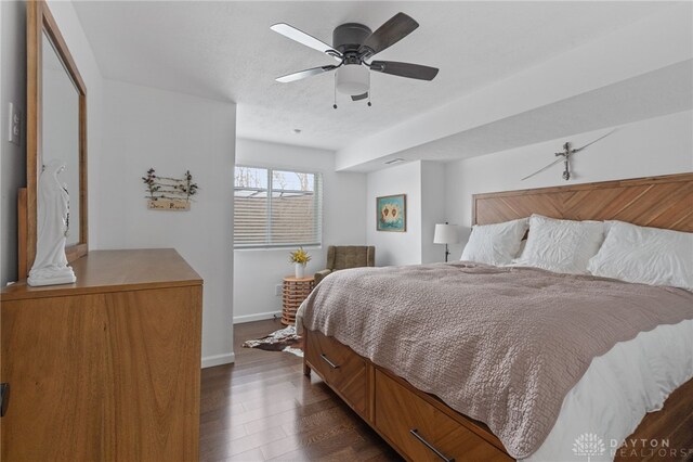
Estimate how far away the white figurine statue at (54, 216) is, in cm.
97.1
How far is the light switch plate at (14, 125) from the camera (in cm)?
105.2
